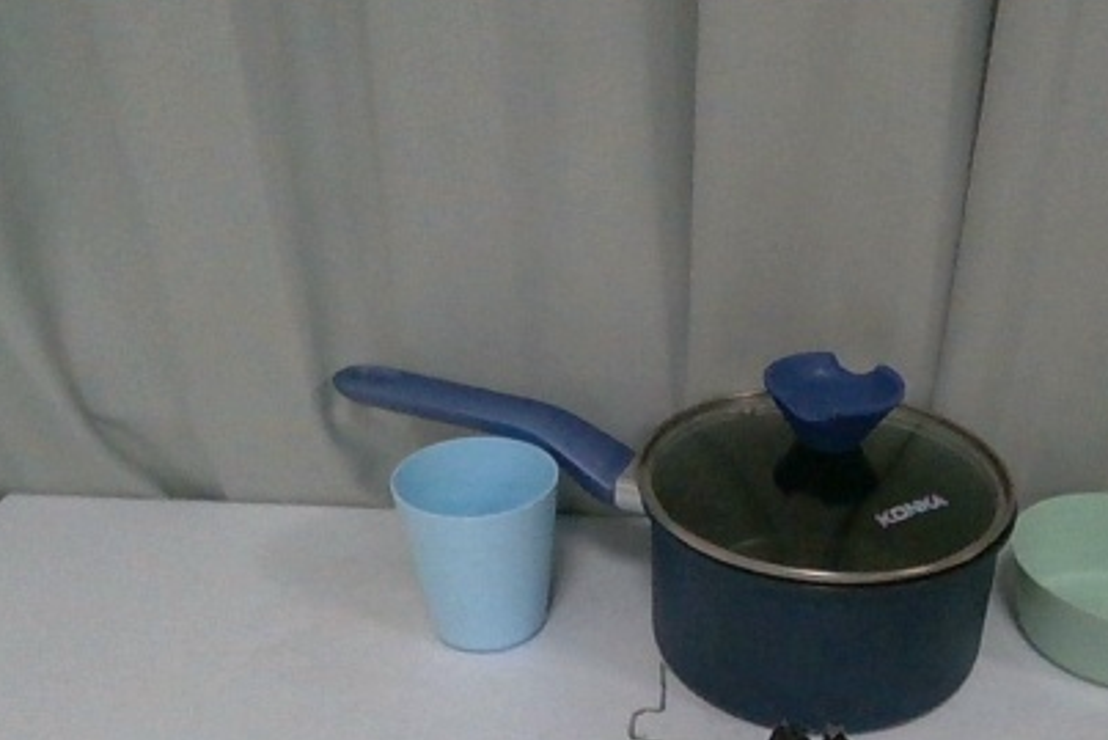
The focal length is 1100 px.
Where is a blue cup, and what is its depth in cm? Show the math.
Pixel: (482, 603)
Opposite edges: (474, 438), (474, 650)
Apparent size = 650 - 438 = 212 px
Physical size ≈ 10.3 cm
Distance from the camera = focal length · physical size / apparent size = 1100 · 10.3 / 212 = 53.4 cm
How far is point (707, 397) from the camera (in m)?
0.569
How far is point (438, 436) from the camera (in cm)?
59.5
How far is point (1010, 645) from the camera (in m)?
0.550
